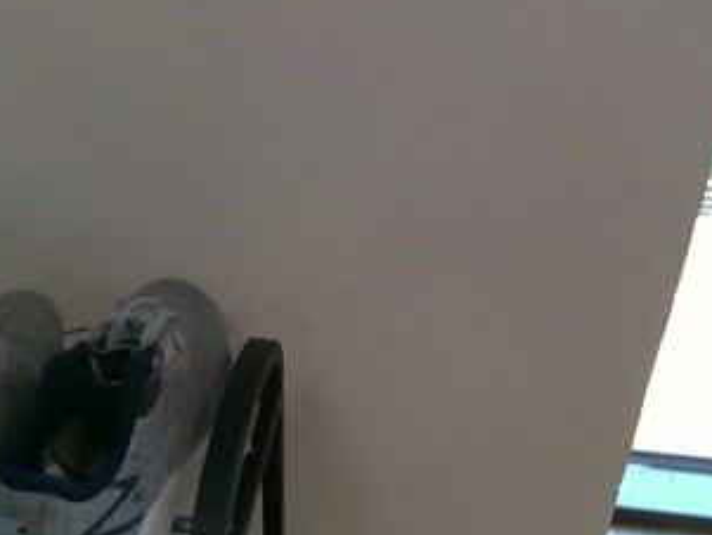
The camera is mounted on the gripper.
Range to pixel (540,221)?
55.9 cm
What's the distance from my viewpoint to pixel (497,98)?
51.6 cm
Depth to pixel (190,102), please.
52.9 cm
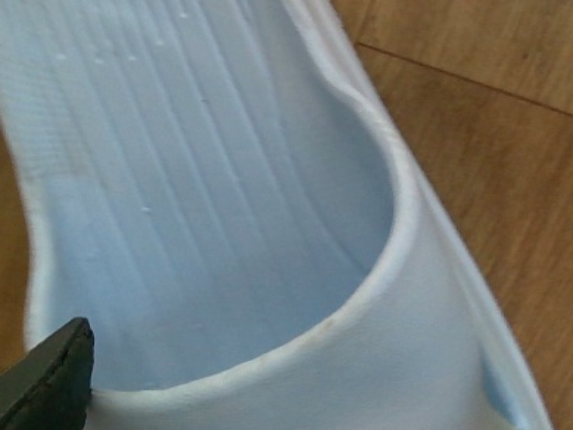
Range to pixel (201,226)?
13.5 cm
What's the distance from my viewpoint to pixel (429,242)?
9.9 cm
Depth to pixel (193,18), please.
12.9 cm
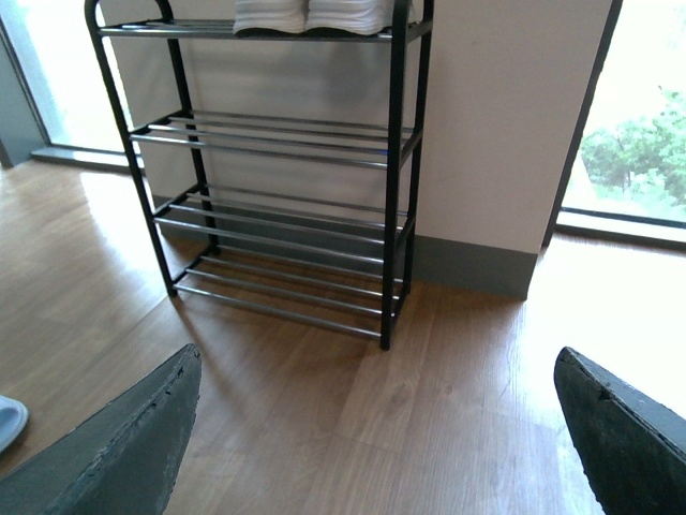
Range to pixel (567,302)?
91.5 cm
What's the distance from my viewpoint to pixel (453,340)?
82.1 cm
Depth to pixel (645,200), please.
111.0 cm
